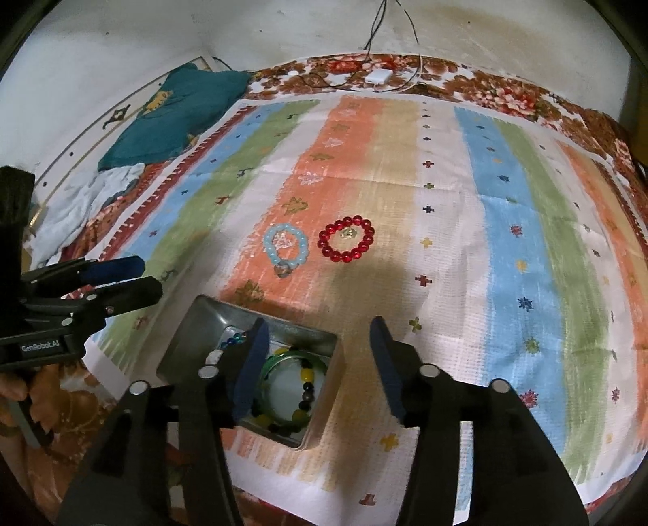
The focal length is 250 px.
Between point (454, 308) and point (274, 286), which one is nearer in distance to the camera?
point (454, 308)

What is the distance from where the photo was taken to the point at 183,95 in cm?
66.2

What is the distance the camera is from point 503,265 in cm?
25.0

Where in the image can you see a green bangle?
(290, 358)

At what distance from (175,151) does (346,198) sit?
542 millimetres

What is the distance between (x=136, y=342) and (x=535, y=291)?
517 millimetres

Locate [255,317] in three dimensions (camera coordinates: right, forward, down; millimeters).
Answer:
(-57, 203, 44)

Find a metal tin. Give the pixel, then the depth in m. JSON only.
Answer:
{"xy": [190, 335], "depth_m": 0.206}

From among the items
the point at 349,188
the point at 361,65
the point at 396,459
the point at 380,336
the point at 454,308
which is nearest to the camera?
the point at 380,336

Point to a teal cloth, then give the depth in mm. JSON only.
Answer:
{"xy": [177, 113], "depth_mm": 590}

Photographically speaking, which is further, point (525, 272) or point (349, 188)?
point (349, 188)

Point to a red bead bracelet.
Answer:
(346, 239)

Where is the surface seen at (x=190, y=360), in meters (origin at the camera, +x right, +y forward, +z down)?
(-0.129, 0.205, 0.093)

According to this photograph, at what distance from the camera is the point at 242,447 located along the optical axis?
0.179m

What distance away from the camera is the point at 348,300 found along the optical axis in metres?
0.261

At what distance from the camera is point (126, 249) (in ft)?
1.223

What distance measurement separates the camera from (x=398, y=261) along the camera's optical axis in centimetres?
27.9

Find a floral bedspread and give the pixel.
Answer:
(506, 92)

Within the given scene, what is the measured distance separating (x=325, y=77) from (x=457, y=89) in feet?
1.527

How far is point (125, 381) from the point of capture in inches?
8.68

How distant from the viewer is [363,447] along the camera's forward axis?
0.165m

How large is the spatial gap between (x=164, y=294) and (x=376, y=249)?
29.0 cm

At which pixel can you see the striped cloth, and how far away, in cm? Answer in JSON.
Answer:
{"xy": [506, 243], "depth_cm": 26.6}
